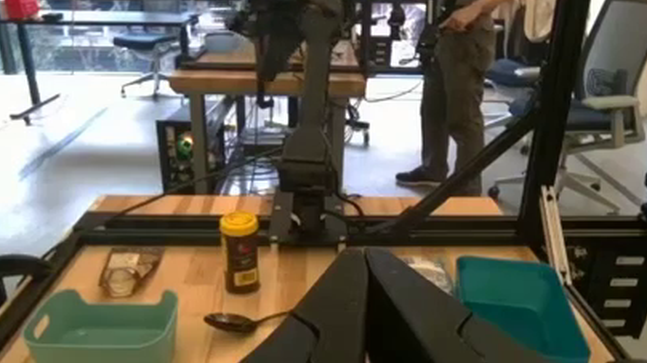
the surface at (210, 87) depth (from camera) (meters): 1.99
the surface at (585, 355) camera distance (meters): 0.53
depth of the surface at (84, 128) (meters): 3.93
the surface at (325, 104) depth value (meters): 0.82
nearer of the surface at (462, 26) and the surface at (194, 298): surface at (194, 298)
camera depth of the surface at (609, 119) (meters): 2.54
